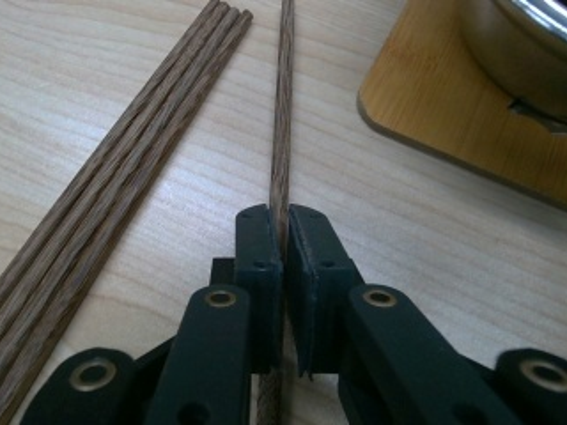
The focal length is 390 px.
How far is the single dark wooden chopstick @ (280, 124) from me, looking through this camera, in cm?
13.2 cm.
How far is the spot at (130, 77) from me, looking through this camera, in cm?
13.6 cm.
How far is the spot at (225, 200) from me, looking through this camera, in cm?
12.2 cm.
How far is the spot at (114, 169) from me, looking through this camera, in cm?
11.9 cm.
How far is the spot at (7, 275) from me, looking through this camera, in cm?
10.6 cm.
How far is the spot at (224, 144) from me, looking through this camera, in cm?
12.9 cm.
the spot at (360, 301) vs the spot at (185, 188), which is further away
The spot at (185, 188).
